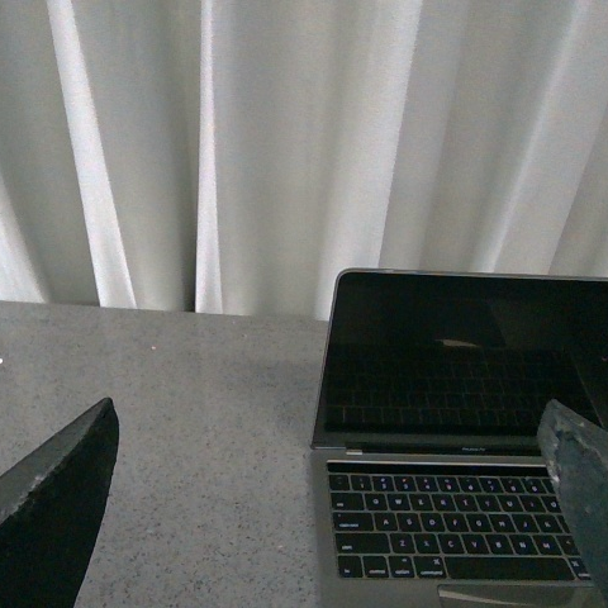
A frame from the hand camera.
Where's the laptop relative to the claw, left or right?
Answer:
My answer: right.
Where does the laptop lie vertically with respect to the gripper's line of approach, according to the wrist camera?
Answer:
Move 27.7 centimeters down.
